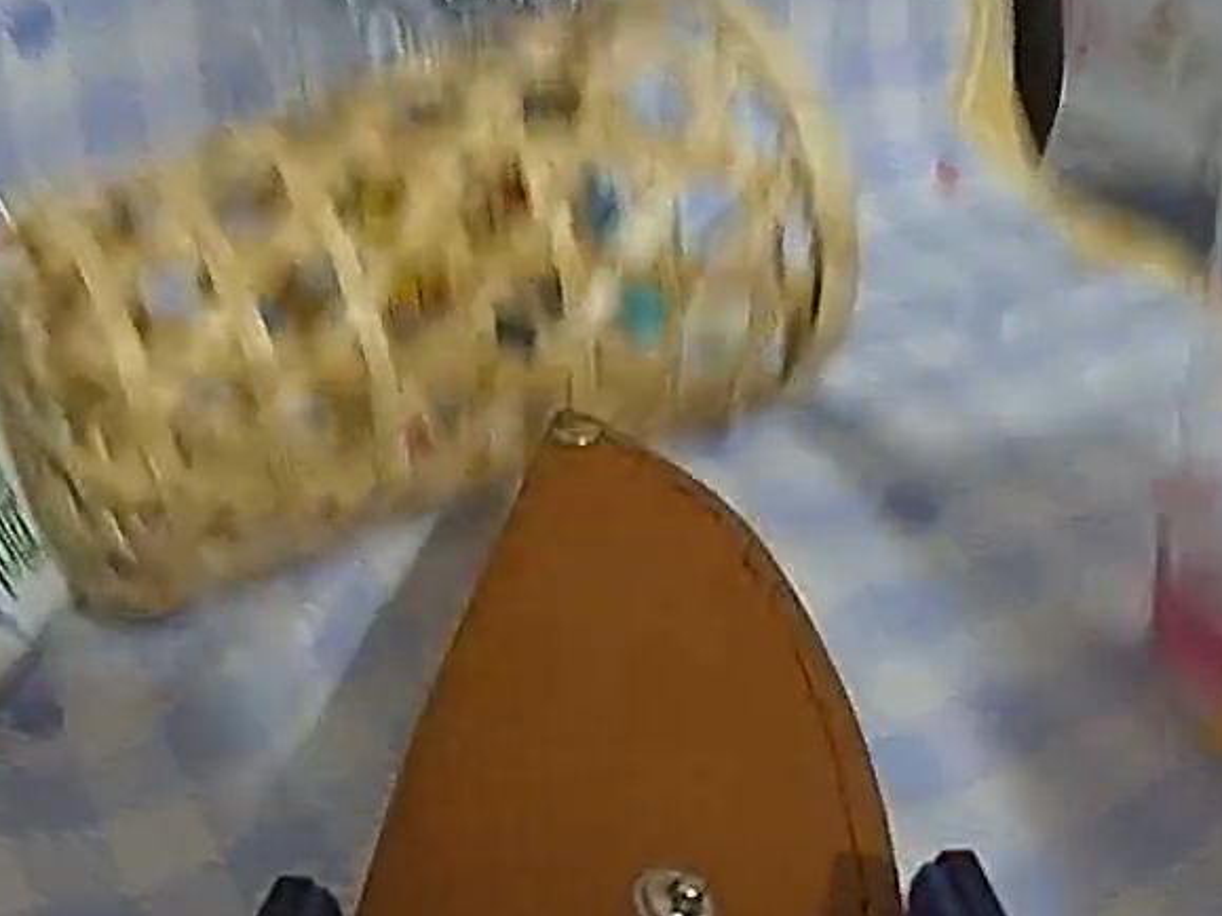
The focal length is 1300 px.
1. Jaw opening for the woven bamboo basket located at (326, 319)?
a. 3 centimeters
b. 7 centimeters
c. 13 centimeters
b
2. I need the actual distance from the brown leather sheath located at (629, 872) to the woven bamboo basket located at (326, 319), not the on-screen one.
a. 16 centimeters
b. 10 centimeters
b
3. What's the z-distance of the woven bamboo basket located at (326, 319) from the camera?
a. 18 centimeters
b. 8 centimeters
a
